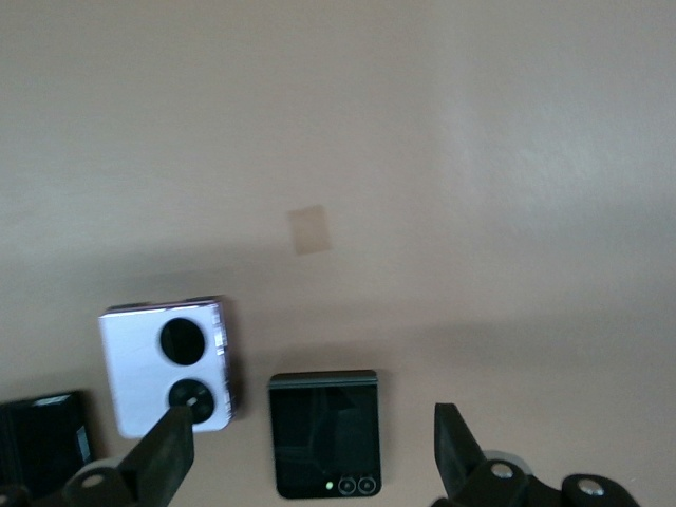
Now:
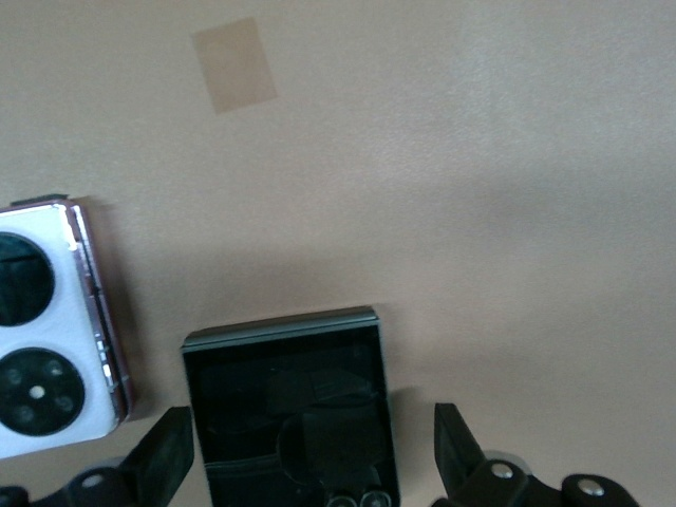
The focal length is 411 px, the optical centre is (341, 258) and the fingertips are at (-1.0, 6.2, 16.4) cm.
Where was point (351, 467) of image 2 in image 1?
[355, 462]
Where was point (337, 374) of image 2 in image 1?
[351, 408]
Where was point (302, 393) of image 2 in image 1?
[331, 417]
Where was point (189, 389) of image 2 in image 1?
[270, 407]
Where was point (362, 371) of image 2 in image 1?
[366, 408]
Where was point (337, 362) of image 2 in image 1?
[352, 401]
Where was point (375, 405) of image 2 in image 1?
[371, 427]
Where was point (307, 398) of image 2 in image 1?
[334, 420]
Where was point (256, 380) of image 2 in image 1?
[306, 407]
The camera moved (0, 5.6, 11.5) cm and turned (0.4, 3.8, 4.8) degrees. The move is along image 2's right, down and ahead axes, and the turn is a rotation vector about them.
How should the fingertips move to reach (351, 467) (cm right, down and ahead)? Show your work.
In image 1: (355, 462)
Lens distortion: small
With the camera's turn undone = (355, 462) rotated by (-0.4, -3.8, -4.8) degrees = (345, 465)
Disparity in x = 345 - 351 = -6 px, too small to triangulate
Depth by eye ≈ 15.4 cm
Right of the camera = (x - centre x) × depth / focal length = (351 - 341) × 15.4 / 411 = 0.4 cm
Down from the camera = (y - centre y) × depth / focal length = (467 - 258) × 15.4 / 411 = 7.8 cm
Offset = (right, down, depth) - fingertips = (0.4, 7.8, 15.4) - (-1.0, 6.2, 16.4) = (1.4, 1.6, -1.0) cm
Would closing now pinch that exact spot? maybe
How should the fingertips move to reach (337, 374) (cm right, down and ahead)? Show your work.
In image 1: (351, 408)
Lens distortion: small
With the camera's turn undone = (351, 408) rotated by (-0.4, -3.8, -4.8) degrees = (336, 411)
Disparity in y = 411 - 374 = 37 px
Pixels from centre = 411 - 258 = 153 px
Depth = (focal length × move down - pixels from centre × move ahead) / disparity = (411 × 5.6 - 153 × 11.5) / 37 = (2301.6 - 1759.5) / 37 = 542.1 / 37 = 14.7 cm
Right of the camera = (x - centre x) × depth / focal length = (337 - 341) × 14.7 / 411 = -0.1 cm
Down from the camera = (y - centre y) × depth / focal length = (374 - 258) × 14.7 / 411 = 4.1 cm
Offset = (right, down, depth) - fingertips = (-0.1, 4.1, 14.7) - (-1.0, 6.2, 16.4) = (0.9, -2.1, -1.7) cm
Would closing now pinch that exact spot? no
